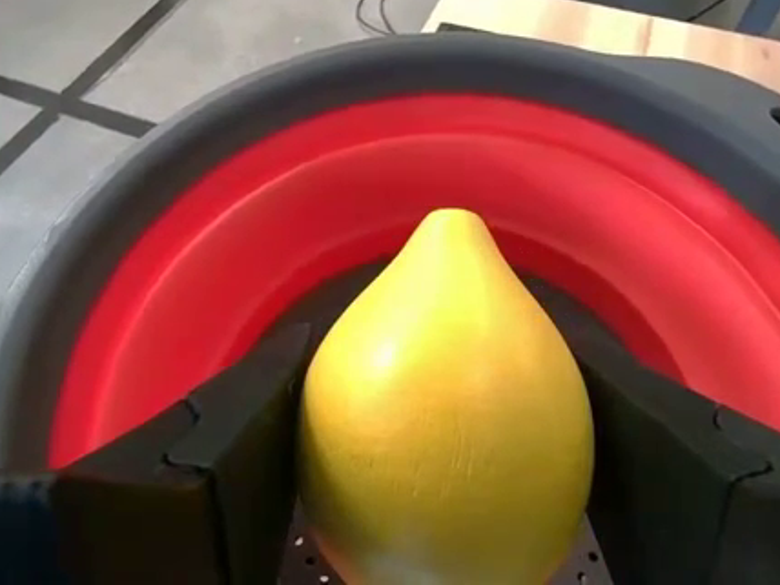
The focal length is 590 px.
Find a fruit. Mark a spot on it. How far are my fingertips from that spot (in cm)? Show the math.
Where the fingertips would meet: at (435, 365), depth ≈ 11.0 cm
Fruit: at (443, 463), depth ≈ 7.6 cm
Ahead = object depth - fingertip depth = 7.6 - 11.0 = -3.4 cm
Right of the fingertips ≈ -0.2 cm
Down from the fingertips ≈ 0.7 cm
Distance = sqrt(ahead^2 + right^2 + down^2) = sqrt((-3.4)^2 + (-0.2)^2 + 0.7^2) = 3.5 cm
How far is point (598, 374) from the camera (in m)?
0.086
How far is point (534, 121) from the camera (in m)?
0.165
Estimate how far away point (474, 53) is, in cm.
15.6
